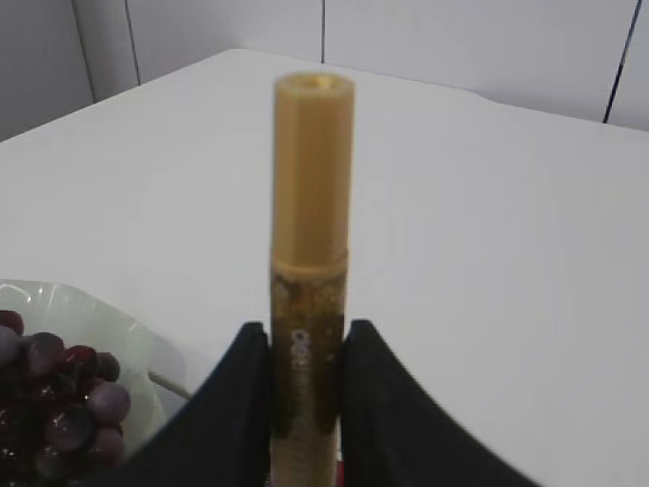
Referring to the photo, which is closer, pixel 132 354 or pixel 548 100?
pixel 132 354

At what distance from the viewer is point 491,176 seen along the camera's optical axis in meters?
0.586

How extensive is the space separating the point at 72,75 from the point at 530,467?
1.130m

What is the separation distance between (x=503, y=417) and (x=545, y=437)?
24 mm

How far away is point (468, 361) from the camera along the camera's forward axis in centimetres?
38.7

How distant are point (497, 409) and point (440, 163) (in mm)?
312

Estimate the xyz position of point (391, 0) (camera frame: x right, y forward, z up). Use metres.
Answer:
(0.089, 0.771, 0.324)

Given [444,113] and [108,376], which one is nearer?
[108,376]

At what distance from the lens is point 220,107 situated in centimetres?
73.3

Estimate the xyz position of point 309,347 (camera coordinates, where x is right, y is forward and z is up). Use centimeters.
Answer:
(-0.3, 10.5, -1.8)

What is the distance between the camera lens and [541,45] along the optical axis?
0.706 metres

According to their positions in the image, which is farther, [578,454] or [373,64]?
[373,64]

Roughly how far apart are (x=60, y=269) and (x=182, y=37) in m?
0.659

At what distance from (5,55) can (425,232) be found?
35.19 inches

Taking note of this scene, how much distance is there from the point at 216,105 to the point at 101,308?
452 millimetres

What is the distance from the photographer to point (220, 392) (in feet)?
0.293

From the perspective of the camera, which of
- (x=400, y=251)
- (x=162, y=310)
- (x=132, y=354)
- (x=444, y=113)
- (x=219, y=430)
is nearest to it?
(x=219, y=430)

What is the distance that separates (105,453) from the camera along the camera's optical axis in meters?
0.244

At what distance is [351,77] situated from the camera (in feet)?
2.698

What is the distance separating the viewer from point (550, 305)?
431 millimetres

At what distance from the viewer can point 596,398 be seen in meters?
0.363

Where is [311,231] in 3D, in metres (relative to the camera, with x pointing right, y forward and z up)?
(-0.002, 0.094, 0.002)

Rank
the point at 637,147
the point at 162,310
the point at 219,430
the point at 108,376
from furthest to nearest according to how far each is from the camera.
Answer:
the point at 637,147
the point at 162,310
the point at 108,376
the point at 219,430
